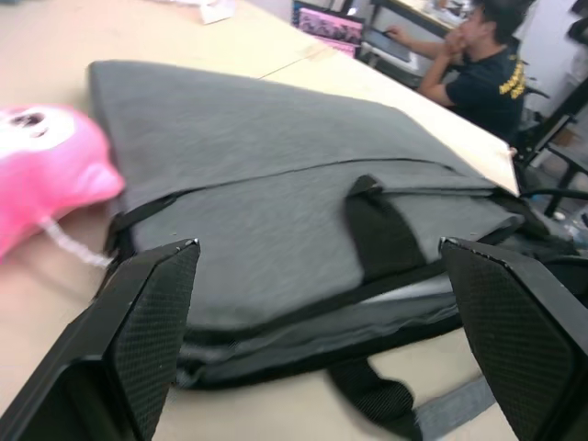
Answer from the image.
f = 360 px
Do you think the spot at pixel (372, 73) or the spot at pixel (397, 356) is closer to the camera? Return JSON. Answer: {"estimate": "spot at pixel (397, 356)"}
How far is the spot at pixel (374, 367) away from the spot at pixel (421, 395), in m? Return JSON. Answer: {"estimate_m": 0.033}
The spot at pixel (334, 267) — depth, in m? Return JSON. Answer: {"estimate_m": 0.181}
Estimate the camera's range to the spot at pixel (374, 367). Use m. Return JSON. Answer: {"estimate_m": 0.221}
Can you tell how far the spot at pixel (421, 395) is from the camera, in m? Return JSON. Answer: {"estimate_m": 0.218}
Give me the range from the camera to the spot at pixel (230, 308). Use m. Return JSON. Answer: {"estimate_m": 0.154}
Tell me how far into the scene the spot at pixel (364, 310) sits, measured from the camera. Use m. Return JSON. Answer: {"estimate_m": 0.183}
Tell me how far it is between the spot at pixel (364, 310) and the spot at pixel (230, 308). Use m. Return JSON. Answer: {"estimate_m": 0.070}
